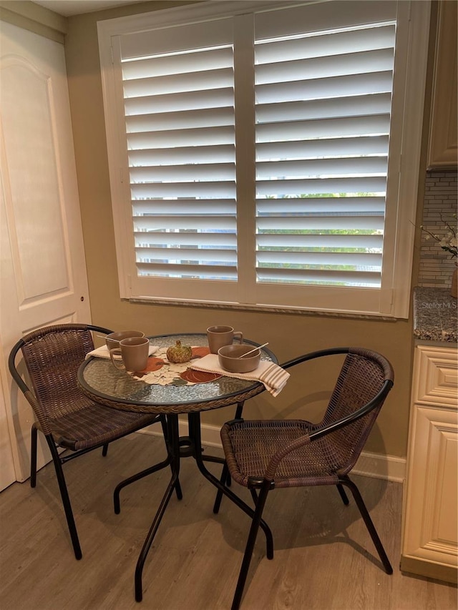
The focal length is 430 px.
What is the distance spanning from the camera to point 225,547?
179 cm

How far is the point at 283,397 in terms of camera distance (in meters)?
2.34

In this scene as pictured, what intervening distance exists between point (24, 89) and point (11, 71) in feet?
0.31

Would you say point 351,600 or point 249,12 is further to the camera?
point 249,12

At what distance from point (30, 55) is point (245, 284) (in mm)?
1560

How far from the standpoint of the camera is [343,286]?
6.89 feet

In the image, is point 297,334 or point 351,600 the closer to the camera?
point 351,600

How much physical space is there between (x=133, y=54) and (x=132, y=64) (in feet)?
0.15

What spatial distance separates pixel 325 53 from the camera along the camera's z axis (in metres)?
1.90

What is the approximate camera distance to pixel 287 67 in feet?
6.44

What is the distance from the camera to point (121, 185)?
2395mm

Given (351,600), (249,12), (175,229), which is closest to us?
(351,600)

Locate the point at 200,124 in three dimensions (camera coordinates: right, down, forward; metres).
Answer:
(-0.14, -0.90, 2.17)

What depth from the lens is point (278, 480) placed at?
1.49 meters

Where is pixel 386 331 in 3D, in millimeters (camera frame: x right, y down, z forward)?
(758, 127, 2086)

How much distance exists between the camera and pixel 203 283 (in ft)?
7.73

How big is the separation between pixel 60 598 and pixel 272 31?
2467 mm

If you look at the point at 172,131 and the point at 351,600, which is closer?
the point at 351,600

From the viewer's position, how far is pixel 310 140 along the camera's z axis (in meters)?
2.00

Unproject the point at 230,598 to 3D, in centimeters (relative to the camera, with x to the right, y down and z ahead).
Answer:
(1, 106, 157)

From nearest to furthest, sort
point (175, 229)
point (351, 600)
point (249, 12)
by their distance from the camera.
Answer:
point (351, 600), point (249, 12), point (175, 229)

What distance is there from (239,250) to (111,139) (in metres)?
0.93

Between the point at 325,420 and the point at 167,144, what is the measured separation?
157 cm
